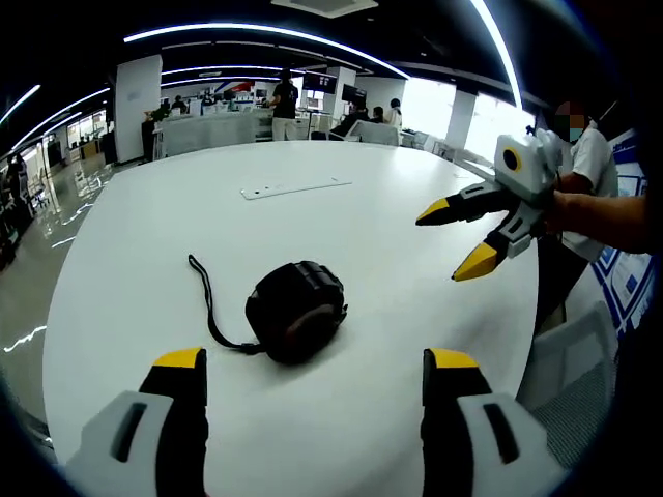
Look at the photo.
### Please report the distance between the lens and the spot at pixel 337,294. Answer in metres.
around 0.19 metres

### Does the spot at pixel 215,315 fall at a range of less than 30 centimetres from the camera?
yes

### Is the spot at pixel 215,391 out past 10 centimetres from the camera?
yes

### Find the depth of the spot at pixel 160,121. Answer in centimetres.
around 210 centimetres

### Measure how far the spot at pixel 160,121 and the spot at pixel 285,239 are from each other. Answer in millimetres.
around 3493 millimetres

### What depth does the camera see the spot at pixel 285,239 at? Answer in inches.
around 14 inches

